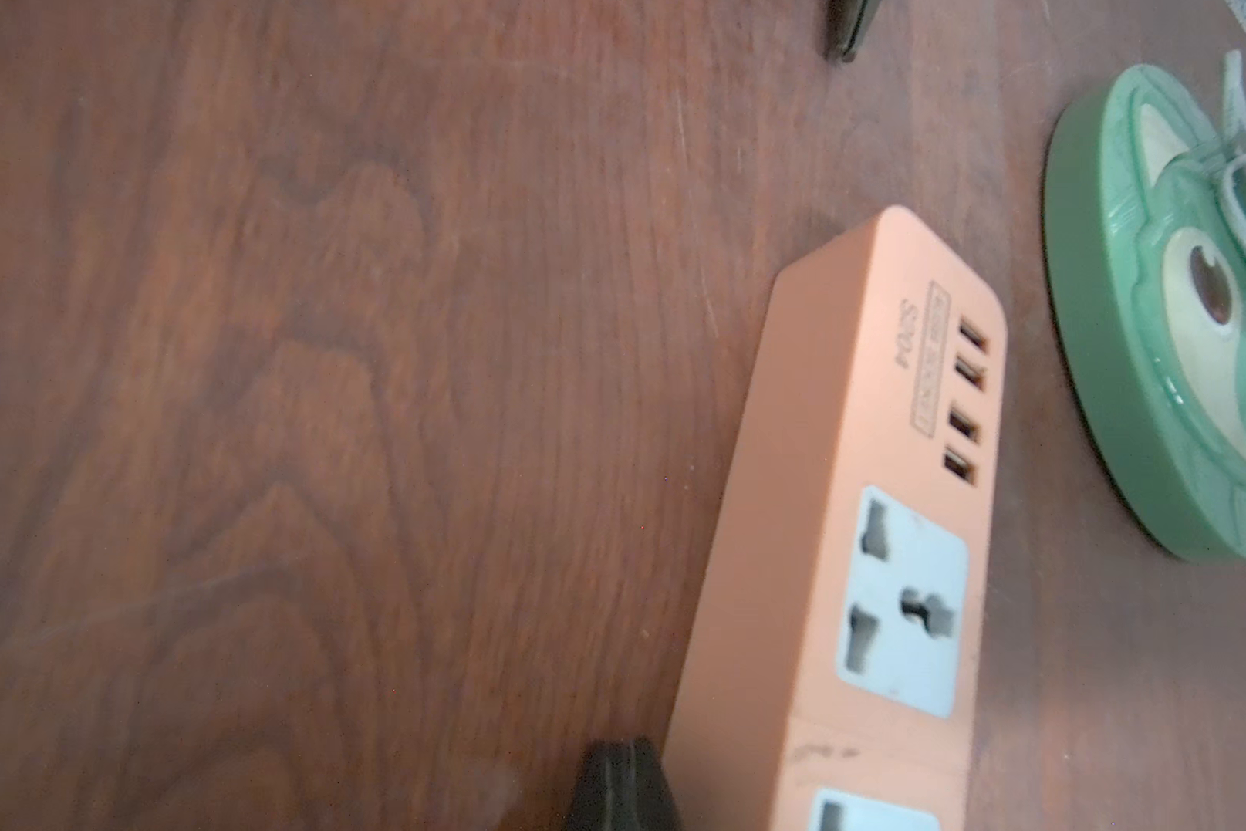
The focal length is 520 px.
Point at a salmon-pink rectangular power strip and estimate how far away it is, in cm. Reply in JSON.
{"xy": [822, 720], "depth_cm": 8.0}
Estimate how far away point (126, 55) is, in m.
0.075
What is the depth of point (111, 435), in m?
0.069
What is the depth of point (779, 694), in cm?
8.1
